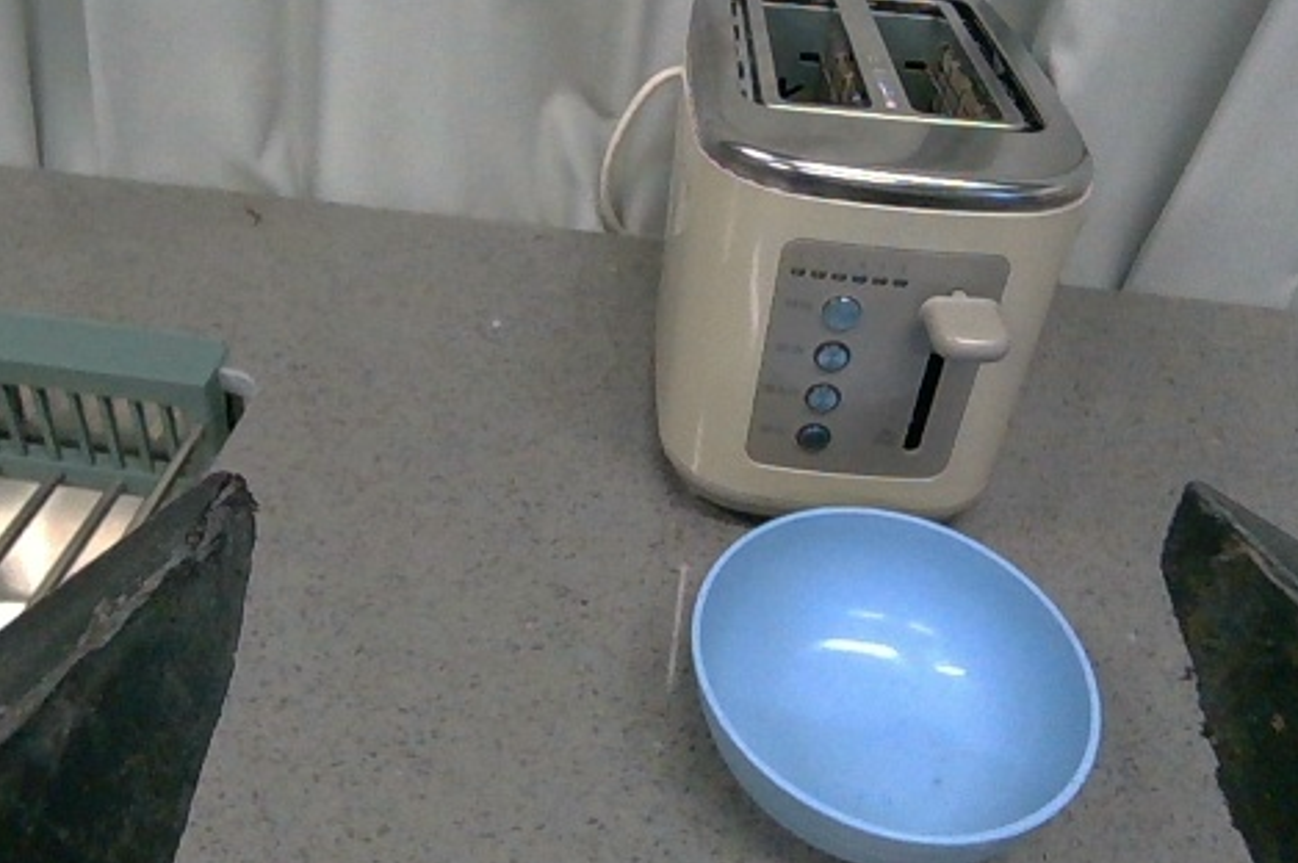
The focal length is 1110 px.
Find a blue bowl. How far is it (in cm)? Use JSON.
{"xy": [895, 679], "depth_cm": 42.1}
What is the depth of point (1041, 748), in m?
0.370
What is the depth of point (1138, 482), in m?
0.533
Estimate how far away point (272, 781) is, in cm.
37.2
